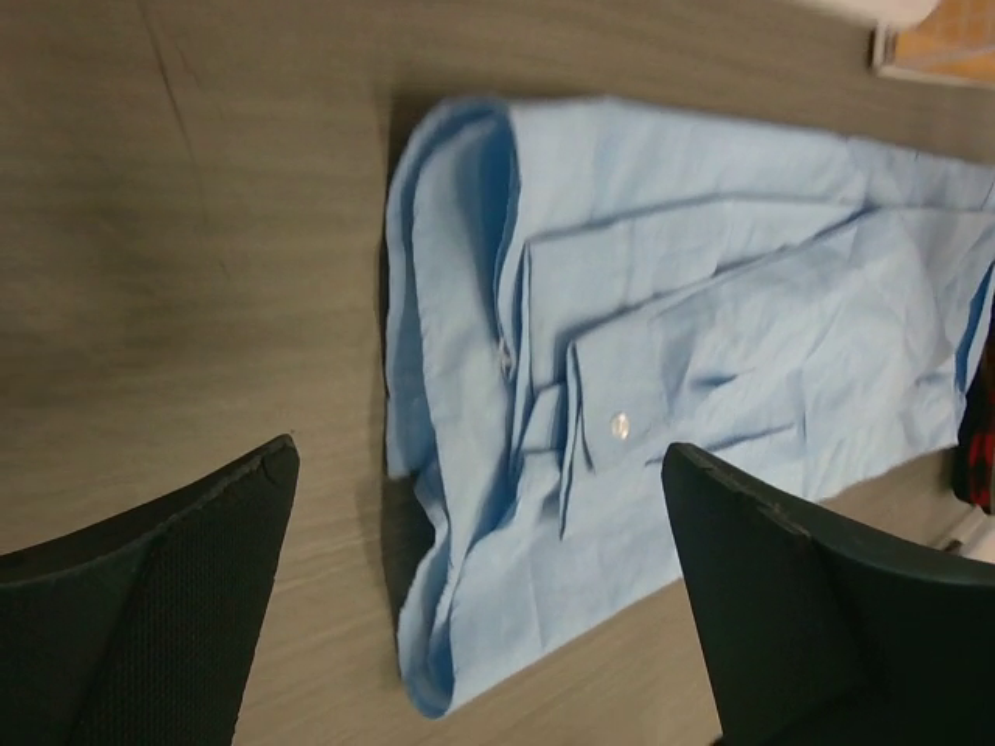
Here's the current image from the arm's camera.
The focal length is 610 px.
Relative to the jaws, the side-to-side position of the white button at x=619, y=423 is 5.8 centimeters right.
Measured left/right from the fingertips, the blue cloth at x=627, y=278 sits 6.1 centimeters right.
Ignoring sideways offset, the white button at x=619, y=423 is ahead of the fingertips along the tool axis by 7.8 centimeters.
Moving straight along its axis, the tool tip reaches the level of the blue cloth after 12.4 centimeters.
